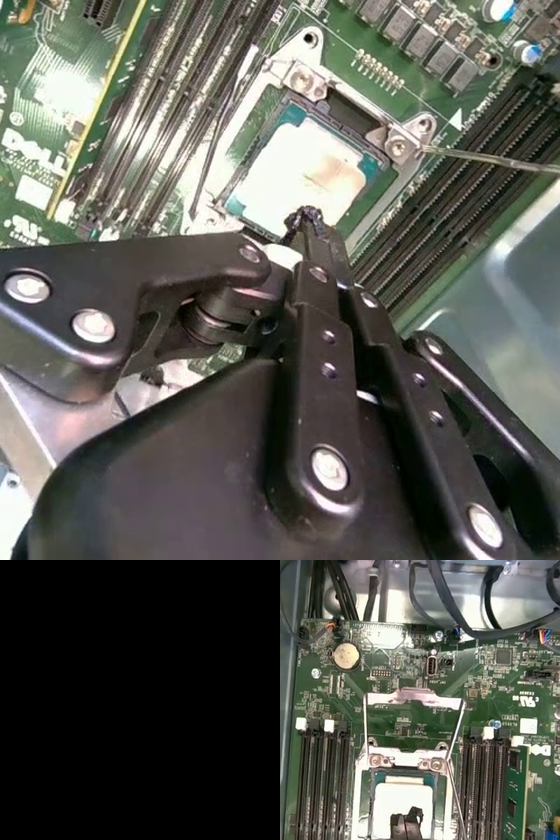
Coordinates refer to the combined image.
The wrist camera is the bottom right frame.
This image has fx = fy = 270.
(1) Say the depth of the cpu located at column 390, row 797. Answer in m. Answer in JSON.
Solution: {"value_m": 0.197}
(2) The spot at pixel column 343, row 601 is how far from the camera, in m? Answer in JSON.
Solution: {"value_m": 0.224}
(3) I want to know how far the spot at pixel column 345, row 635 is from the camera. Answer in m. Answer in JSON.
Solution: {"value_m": 0.213}
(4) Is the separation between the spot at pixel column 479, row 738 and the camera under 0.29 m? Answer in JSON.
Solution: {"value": true}
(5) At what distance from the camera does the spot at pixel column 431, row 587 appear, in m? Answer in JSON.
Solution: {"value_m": 0.238}
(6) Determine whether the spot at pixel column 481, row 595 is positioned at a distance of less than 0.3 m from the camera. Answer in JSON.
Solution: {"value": true}
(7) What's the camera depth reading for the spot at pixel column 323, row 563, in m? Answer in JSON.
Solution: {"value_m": 0.228}
